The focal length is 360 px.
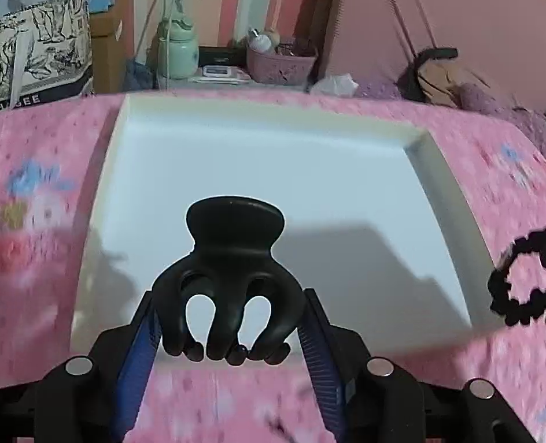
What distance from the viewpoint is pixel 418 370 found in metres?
0.240

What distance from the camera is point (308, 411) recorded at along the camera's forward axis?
0.682 feet

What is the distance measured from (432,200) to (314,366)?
0.308 m

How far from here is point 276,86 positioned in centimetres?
96.8

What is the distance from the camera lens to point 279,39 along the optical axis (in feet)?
3.105

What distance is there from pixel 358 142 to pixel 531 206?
0.266 meters

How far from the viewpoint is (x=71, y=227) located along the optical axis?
0.239 meters

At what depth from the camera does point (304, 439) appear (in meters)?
0.195

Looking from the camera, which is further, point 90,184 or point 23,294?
point 90,184

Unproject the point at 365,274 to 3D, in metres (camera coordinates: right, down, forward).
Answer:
(0.075, 0.043, 0.280)

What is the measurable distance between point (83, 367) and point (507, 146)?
0.612 meters

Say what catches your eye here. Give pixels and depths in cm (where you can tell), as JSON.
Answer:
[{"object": "band", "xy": [517, 306]}, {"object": "white tray", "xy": [425, 150], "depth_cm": 37.7}]

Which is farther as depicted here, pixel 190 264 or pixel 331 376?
pixel 190 264

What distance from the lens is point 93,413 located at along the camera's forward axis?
59mm

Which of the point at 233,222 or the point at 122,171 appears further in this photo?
the point at 122,171

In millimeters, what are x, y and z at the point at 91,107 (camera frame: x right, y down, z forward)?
(-183, -118, 317)

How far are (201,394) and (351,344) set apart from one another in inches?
5.87

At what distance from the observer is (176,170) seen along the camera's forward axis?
0.297m
